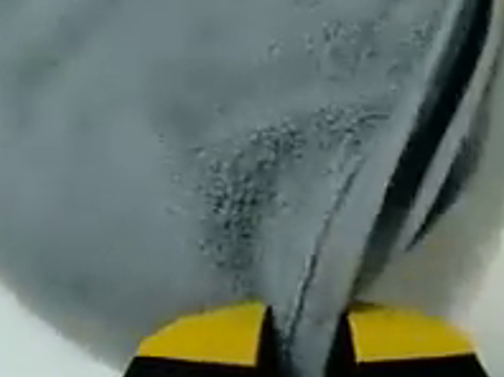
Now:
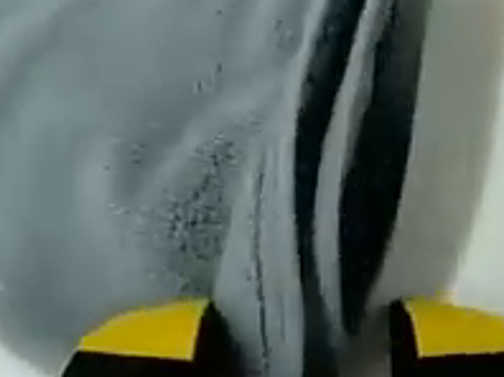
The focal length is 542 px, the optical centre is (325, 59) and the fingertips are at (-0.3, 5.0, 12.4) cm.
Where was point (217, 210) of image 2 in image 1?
[266, 192]
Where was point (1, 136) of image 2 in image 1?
[43, 96]
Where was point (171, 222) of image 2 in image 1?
[218, 199]
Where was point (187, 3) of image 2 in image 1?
out of view
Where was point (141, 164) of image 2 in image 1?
[190, 140]
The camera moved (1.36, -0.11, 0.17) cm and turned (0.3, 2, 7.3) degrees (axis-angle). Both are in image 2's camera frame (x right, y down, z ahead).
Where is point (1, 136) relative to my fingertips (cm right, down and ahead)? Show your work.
Match in image 1: (43, 96)
Lens distortion: too large to triangulate
Estimated depth ≈ 14.9 cm
Right of the camera ≈ -10.3 cm
Down from the camera ≈ 2.4 cm
Offset = (right, down, depth) - fingertips = (-10.3, 2.4, 14.9) - (-0.3, 5.0, 12.4) = (-10.0, -2.6, 2.5) cm
If I closed now, would that point be between the fingertips? no
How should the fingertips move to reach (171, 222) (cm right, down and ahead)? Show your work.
Match in image 1: (218, 199)
Lens distortion: too large to triangulate
Estimated depth ≈ 13.0 cm
Right of the camera ≈ -3.9 cm
Down from the camera ≈ 4.2 cm
Offset = (right, down, depth) - fingertips = (-3.9, 4.2, 13.0) - (-0.3, 5.0, 12.4) = (-3.6, -0.8, 0.6) cm
If I closed now, would that point be between the fingertips? maybe
